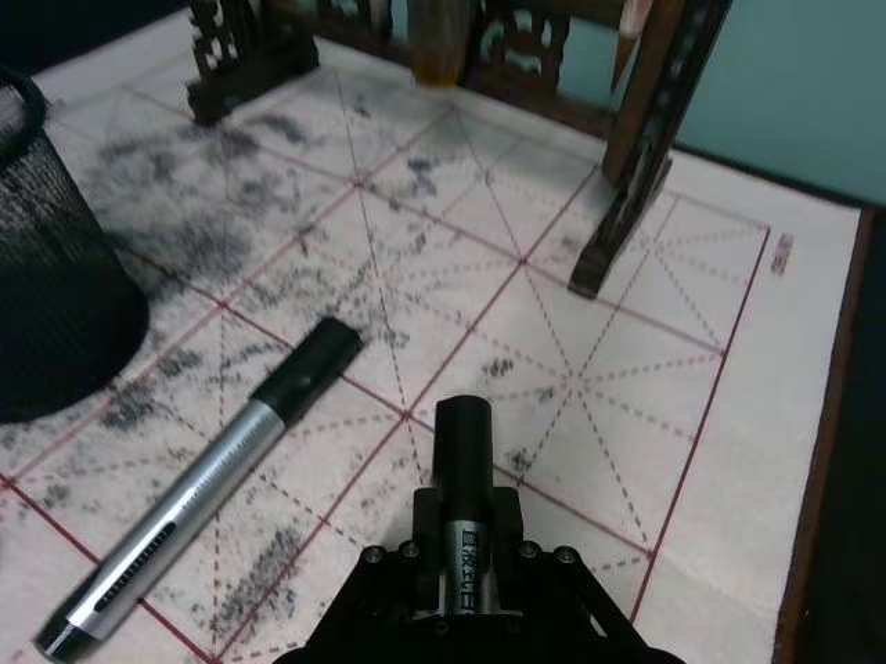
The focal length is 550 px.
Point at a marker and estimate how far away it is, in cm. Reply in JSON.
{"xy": [103, 601], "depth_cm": 15.8}
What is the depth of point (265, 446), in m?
0.197
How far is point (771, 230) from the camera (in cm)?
29.0
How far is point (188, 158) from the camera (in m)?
0.312
